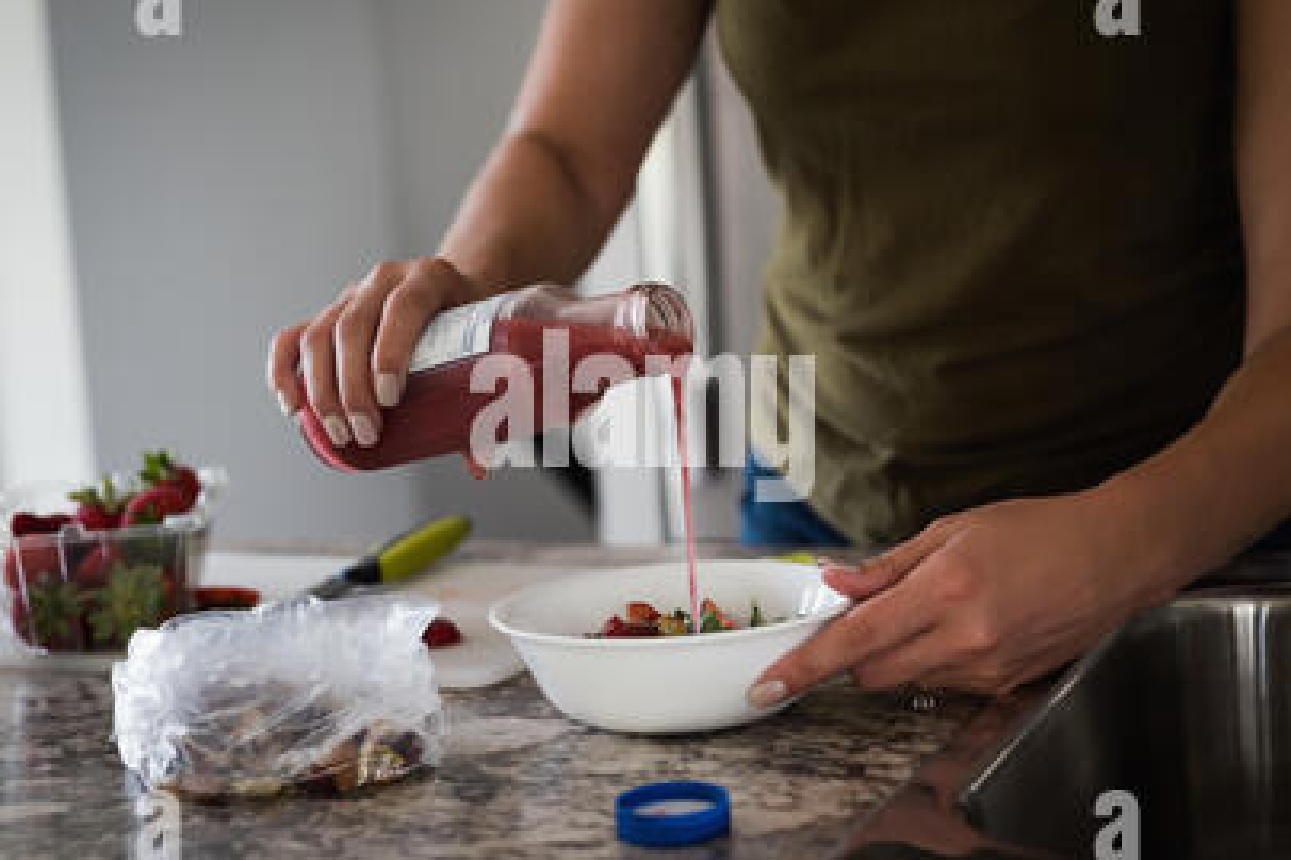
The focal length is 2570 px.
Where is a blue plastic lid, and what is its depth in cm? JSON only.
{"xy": [672, 813], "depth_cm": 103.6}
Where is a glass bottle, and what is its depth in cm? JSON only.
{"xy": [528, 350], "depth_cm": 118.0}
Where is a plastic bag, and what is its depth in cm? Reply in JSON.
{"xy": [279, 698], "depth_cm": 110.0}
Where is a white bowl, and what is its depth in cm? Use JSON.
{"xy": [666, 660], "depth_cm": 111.1}
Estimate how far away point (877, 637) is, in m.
1.124
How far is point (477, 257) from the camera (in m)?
1.465
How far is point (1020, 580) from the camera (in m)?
1.148
